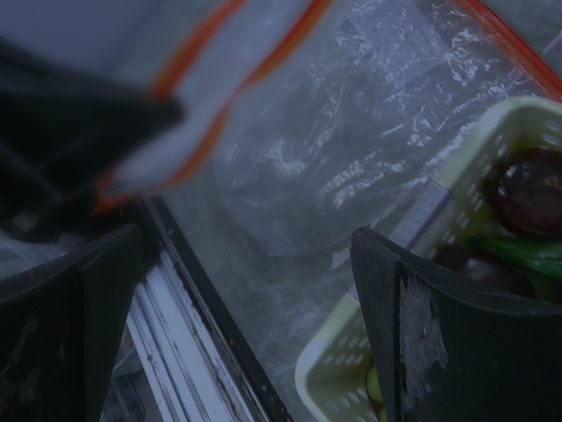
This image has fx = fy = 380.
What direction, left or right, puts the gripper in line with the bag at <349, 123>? right
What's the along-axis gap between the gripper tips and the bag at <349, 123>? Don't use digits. eighteen centimetres
